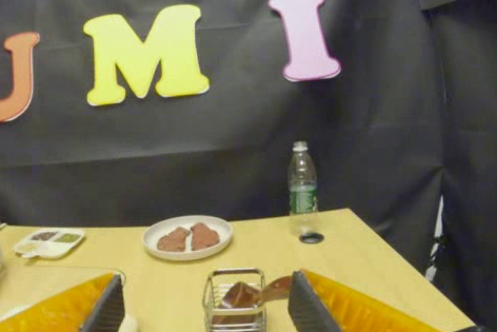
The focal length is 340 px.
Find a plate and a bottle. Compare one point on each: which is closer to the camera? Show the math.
Plate: pixel (174, 222), depth ≈ 81.9 cm
Bottle: pixel (300, 164), depth ≈ 69.8 cm
Depths: 69.8 < 81.9
Closer: bottle
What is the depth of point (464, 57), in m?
0.710
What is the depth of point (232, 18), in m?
0.910
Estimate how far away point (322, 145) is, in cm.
92.3
